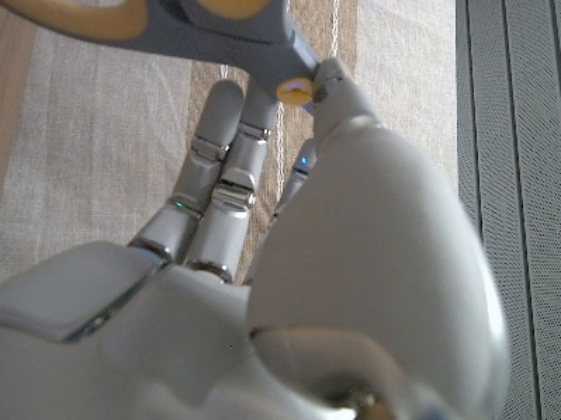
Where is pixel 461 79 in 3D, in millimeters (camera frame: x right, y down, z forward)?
(950, -630, 1561)

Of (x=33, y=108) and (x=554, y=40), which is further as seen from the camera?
(x=554, y=40)

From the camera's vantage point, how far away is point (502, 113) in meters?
1.324

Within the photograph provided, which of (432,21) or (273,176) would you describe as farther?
(432,21)

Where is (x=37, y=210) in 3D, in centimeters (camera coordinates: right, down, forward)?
(-34.0, 0.1, 47.4)

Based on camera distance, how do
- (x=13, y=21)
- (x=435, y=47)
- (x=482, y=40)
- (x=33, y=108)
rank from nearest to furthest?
(x=13, y=21) → (x=33, y=108) → (x=435, y=47) → (x=482, y=40)

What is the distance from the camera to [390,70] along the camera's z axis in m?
0.680

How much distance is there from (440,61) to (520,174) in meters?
0.803

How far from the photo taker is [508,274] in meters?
1.216

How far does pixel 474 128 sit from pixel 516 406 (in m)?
1.123

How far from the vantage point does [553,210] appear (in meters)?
1.081

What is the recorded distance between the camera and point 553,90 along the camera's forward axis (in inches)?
44.63

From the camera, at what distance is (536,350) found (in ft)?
3.551

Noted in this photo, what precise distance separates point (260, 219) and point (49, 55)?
15.36 inches

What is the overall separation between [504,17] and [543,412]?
60.81 inches

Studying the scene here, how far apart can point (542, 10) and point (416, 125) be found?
1121 millimetres

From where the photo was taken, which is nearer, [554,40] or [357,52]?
[357,52]

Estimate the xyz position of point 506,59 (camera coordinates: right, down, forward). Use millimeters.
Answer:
(1029, -630, 1339)

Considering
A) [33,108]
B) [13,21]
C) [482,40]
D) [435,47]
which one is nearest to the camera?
[13,21]

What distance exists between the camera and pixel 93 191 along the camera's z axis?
0.495 meters

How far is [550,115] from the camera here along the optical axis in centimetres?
113.5

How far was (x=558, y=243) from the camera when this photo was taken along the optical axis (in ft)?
3.447

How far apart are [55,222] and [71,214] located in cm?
2.1
